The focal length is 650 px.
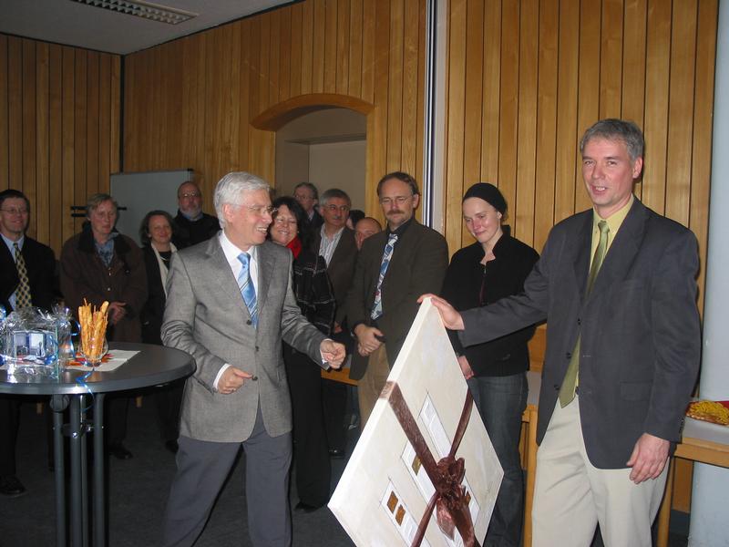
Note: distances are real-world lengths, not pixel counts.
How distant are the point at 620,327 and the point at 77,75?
7.34 metres

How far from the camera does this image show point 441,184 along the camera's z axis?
15.9 ft

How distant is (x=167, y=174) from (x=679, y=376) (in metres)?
6.29

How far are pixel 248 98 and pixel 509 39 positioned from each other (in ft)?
9.59

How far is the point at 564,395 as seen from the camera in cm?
208

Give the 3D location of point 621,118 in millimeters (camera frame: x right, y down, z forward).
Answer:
(1543, -931, 3902)

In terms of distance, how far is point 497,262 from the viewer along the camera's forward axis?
296 cm

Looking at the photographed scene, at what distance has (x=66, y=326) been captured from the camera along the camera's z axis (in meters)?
2.41

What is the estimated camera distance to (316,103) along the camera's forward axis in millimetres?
5852

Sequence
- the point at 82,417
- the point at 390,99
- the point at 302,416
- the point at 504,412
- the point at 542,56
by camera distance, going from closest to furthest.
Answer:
the point at 82,417 < the point at 504,412 < the point at 302,416 < the point at 542,56 < the point at 390,99

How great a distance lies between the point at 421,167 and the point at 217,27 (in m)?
3.10

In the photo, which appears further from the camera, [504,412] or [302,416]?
[302,416]

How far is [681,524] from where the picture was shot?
11.9 ft

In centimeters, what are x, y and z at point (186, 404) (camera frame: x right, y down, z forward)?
(-69, 51, 254)

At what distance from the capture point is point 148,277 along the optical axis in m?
4.81

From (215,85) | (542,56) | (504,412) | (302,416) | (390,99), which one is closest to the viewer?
(504,412)

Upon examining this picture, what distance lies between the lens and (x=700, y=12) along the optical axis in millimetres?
3645

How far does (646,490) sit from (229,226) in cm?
171

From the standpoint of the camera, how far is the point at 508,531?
2990mm

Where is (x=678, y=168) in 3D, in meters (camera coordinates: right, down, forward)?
(1.79, -0.60, 3.72)

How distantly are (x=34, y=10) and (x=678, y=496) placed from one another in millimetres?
6704

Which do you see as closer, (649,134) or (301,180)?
(649,134)

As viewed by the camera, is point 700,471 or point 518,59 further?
point 518,59
